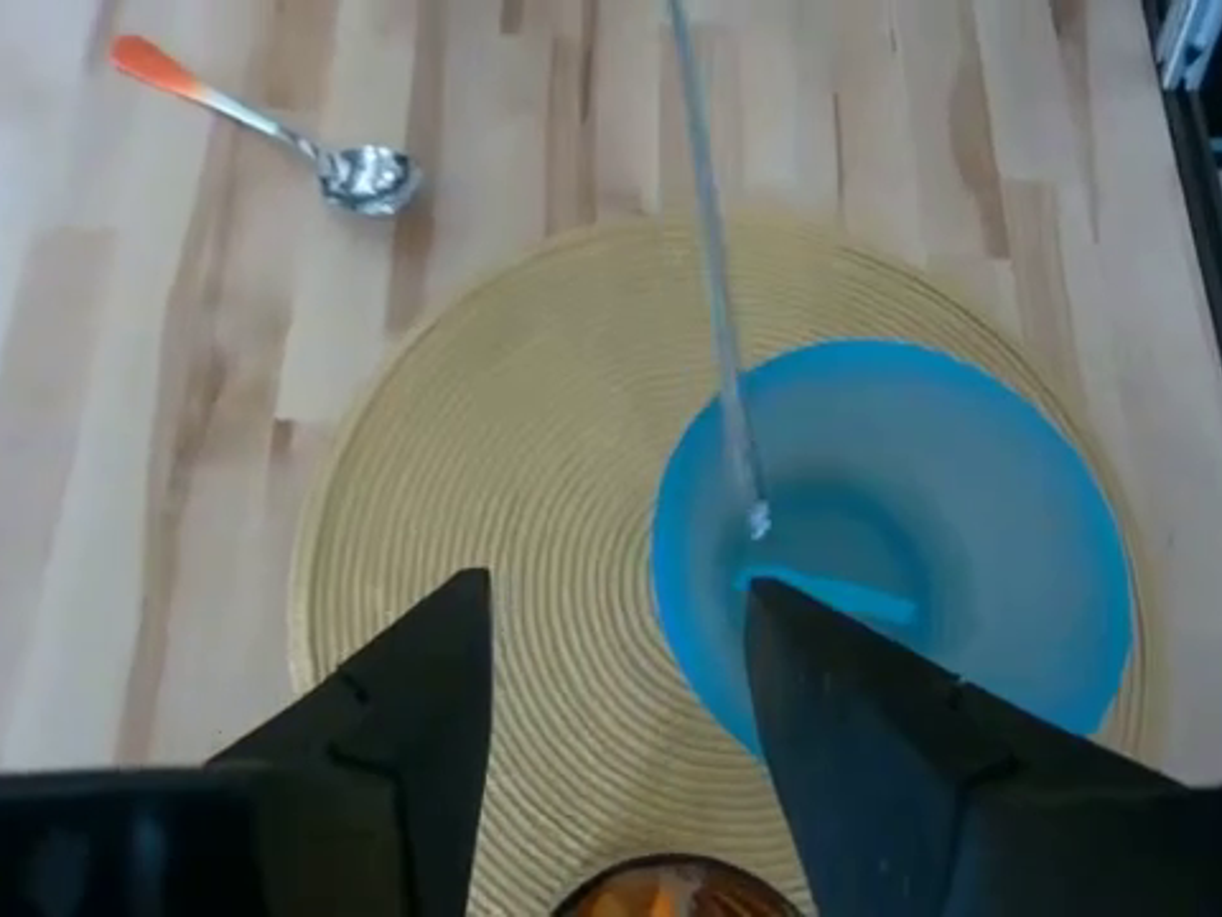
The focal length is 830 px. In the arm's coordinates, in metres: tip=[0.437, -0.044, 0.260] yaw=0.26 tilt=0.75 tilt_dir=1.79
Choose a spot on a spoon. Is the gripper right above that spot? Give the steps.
Spoon: pixel (370, 177)
Spot straight below the gripper: (560, 749)
Gap right in the image: about -0.092 m
Gap up in the image: about 0.257 m
Image right, in the arm's axes = (cos(yaw), sin(yaw)) = (cos(0.26), sin(0.26)) = (0.966, 0.257)
Image up, in the arm's axes = (-sin(yaw), cos(yaw)) = (-0.257, 0.966)
Move = gap right * image right + gap up * image up = -0.092 * (0.966, 0.257) + 0.257 * (-0.257, 0.966) = (-0.155, 0.225) m
Target = tip + move = (0.437, -0.044) + (-0.155, 0.225) = (0.282, 0.181) m
Distance to move = sqrt((-0.155)^2 + 0.225^2) = 0.273 m
Lined up (within 0.02 m)? 0.273 >= 0.02, so no
